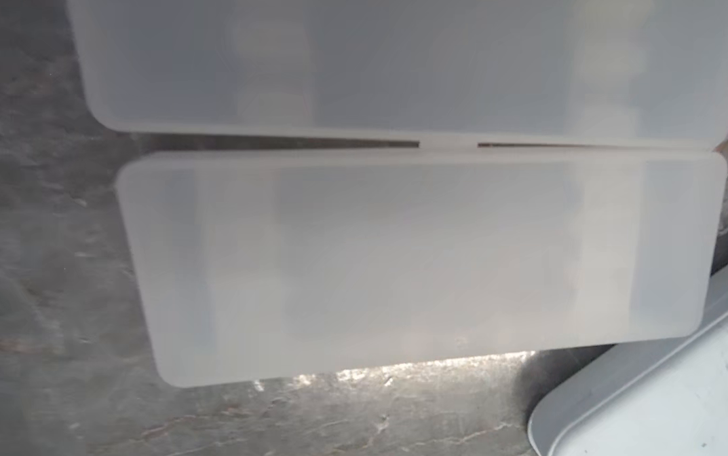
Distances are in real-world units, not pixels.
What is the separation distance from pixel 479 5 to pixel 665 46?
0.207ft

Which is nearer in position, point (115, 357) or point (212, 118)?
point (212, 118)

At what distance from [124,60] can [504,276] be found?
123mm

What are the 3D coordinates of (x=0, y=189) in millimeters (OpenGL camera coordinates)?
(-110, 10, -172)

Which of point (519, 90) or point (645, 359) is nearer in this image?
point (519, 90)

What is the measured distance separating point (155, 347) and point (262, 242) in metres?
0.04

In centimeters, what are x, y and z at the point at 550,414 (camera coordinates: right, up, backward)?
(8.0, -7.5, -17.8)

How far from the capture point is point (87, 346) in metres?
0.18

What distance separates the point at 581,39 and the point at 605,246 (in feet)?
0.21

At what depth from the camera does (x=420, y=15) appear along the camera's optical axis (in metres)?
0.14

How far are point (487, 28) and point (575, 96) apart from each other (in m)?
0.04

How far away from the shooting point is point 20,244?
0.18 metres

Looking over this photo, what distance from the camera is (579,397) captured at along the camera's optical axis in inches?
6.76

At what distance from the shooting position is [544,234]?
150 mm

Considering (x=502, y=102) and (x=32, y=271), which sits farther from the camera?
(x=32, y=271)

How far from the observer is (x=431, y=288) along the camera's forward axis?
0.15m

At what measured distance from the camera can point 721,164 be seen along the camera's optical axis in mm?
143

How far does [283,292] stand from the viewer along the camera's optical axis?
0.15 meters

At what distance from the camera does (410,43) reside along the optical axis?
138 millimetres

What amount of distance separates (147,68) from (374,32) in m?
0.06

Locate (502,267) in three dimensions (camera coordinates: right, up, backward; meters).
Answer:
(0.049, -0.013, -0.152)
